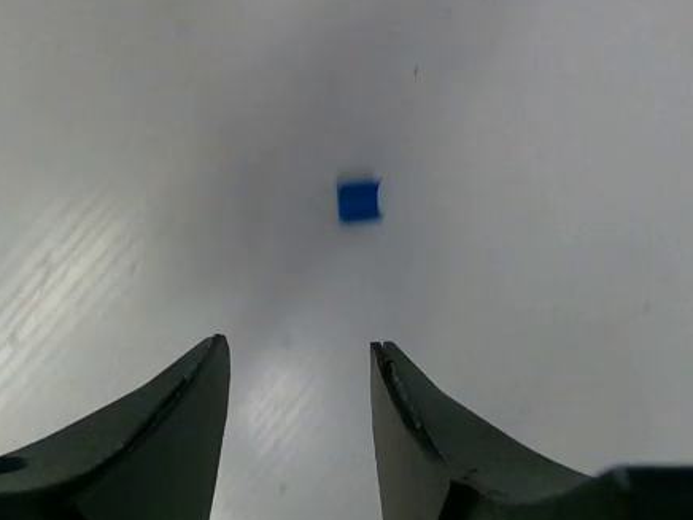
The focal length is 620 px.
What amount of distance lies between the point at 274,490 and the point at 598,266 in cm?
17.3

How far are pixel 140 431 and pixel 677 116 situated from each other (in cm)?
27.8

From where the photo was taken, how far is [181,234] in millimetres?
235

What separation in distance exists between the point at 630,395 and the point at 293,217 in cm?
18.1

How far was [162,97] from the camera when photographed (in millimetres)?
228

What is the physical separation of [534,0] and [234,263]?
163 mm

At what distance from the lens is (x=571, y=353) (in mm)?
284

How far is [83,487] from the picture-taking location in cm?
6.2

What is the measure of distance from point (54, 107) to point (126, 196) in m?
0.04

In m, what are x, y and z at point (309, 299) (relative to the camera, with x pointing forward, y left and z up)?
(0.251, 0.015, -0.016)

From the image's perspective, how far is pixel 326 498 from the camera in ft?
0.86

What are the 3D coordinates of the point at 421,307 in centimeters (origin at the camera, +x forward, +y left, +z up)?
(26.3, -3.2, -2.0)

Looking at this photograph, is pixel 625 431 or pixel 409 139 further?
pixel 625 431

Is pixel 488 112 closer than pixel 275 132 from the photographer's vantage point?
No

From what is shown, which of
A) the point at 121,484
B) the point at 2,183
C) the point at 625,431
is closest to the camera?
the point at 121,484

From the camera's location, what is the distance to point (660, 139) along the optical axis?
0.28m

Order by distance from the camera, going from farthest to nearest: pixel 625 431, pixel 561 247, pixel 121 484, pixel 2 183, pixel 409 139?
pixel 625 431 → pixel 561 247 → pixel 409 139 → pixel 2 183 → pixel 121 484

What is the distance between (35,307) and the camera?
0.737 ft

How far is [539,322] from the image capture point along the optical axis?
0.28 meters

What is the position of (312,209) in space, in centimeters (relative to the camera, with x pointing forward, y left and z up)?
(24.7, 1.4, 2.0)

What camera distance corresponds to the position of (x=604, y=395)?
0.955 ft

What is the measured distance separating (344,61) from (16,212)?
134 millimetres

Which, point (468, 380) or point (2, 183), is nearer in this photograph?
point (2, 183)
